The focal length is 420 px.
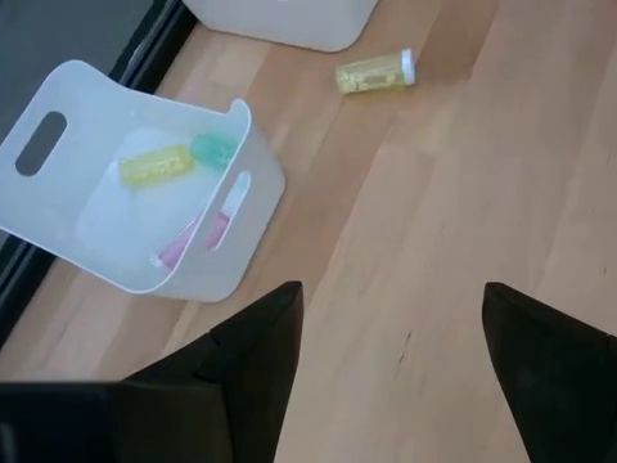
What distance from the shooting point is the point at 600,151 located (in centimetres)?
27.0

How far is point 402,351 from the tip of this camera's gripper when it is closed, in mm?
177

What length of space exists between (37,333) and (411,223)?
32.2 centimetres

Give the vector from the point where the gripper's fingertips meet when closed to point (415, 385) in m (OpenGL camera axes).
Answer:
(0.047, -0.078, -0.152)

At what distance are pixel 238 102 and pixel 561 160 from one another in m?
0.229

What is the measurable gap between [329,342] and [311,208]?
0.103 m

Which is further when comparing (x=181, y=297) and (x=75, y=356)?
(x=75, y=356)

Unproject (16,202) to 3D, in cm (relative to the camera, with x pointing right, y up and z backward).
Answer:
(-21.4, 2.1, -33.0)

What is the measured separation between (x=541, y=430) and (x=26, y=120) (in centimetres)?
38.7

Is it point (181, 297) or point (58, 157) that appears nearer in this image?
point (181, 297)

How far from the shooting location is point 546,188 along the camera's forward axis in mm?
273

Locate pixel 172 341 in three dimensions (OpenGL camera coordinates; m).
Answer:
(-0.102, -0.084, -0.327)

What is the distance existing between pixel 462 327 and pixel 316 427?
0.115 metres

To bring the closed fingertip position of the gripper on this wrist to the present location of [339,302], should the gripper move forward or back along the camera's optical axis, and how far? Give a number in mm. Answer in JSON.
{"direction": "forward", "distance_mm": 187}

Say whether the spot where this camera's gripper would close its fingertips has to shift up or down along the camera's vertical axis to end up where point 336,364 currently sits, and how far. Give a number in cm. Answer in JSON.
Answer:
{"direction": "down", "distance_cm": 7.0}

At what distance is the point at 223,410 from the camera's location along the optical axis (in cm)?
6.2

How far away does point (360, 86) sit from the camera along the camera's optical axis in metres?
0.345

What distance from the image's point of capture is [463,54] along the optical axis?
333 millimetres

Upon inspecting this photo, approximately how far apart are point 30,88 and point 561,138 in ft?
7.165

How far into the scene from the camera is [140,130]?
39.9 cm

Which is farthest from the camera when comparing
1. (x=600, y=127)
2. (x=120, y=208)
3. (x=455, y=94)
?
(x=120, y=208)

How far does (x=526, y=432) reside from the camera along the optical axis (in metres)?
0.078

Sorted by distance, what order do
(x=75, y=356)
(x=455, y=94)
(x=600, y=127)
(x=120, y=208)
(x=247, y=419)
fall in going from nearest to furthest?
(x=247, y=419) < (x=600, y=127) < (x=455, y=94) < (x=75, y=356) < (x=120, y=208)

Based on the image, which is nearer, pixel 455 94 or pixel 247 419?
pixel 247 419

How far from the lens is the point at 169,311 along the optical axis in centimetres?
33.7

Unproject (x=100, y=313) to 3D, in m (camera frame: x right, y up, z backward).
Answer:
(-0.168, -0.067, -0.357)

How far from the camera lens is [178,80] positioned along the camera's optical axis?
1.389 feet
